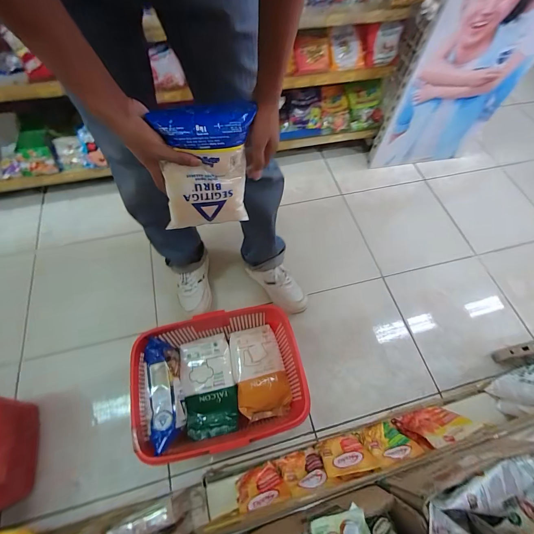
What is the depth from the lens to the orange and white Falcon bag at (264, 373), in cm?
74.0
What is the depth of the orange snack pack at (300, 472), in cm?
57.1
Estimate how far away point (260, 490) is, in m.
0.540
